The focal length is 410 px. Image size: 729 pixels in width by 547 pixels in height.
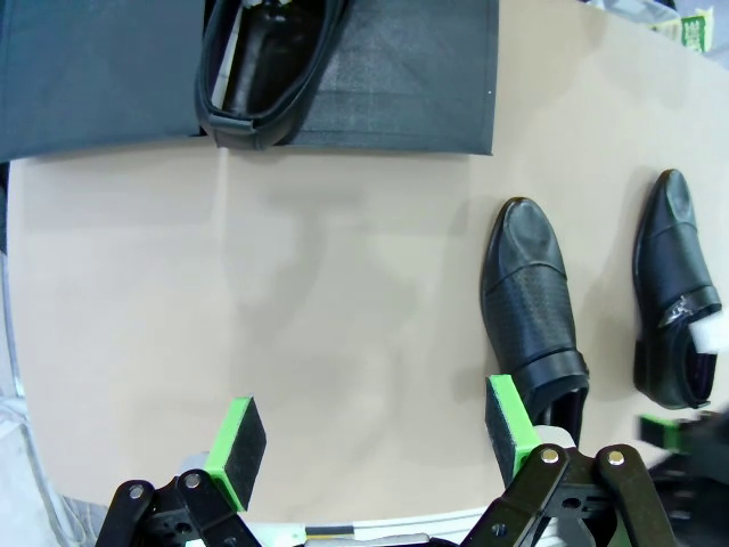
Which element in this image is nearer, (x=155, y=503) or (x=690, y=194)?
(x=155, y=503)

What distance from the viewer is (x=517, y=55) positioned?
14.34 inches

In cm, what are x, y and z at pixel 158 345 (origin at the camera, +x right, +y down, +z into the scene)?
(-19.7, 6.2, 35.6)

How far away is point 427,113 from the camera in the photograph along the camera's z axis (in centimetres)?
29.5

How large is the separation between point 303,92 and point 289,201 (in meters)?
0.139

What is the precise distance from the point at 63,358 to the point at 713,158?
2.754ft

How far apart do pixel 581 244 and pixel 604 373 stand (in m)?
0.155

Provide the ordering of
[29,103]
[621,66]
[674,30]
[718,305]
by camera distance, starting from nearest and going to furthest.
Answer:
[29,103]
[718,305]
[621,66]
[674,30]

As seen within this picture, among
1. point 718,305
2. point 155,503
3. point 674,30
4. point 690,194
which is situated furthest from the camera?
point 674,30

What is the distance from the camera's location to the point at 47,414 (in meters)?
0.346

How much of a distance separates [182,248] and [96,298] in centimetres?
10.7

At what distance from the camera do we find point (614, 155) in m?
0.389

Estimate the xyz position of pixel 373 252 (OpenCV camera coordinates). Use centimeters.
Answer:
(0.6, -2.5, 37.0)

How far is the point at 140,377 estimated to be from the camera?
357 mm

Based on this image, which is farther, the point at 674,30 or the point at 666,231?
the point at 674,30

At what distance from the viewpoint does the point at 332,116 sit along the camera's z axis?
0.949ft

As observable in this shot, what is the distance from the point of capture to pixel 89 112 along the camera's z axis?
261 mm

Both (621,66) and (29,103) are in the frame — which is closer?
(29,103)

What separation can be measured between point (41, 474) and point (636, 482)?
6.239 feet

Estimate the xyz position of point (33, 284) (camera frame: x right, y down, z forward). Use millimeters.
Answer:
(-347, 4, 331)

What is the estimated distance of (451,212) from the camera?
0.374m

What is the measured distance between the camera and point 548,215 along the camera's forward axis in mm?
386

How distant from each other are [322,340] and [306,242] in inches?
3.54
